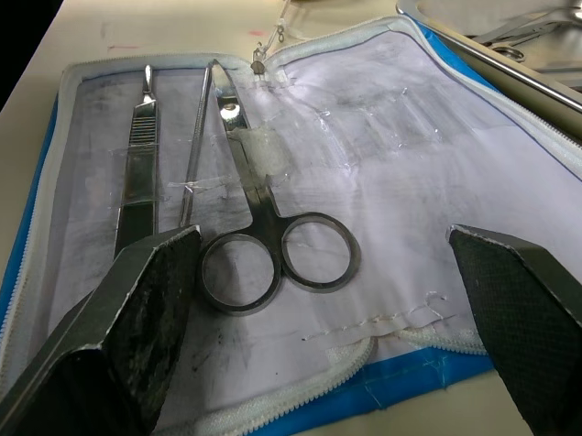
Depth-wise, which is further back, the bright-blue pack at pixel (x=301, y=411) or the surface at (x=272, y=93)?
surface at (x=272, y=93)

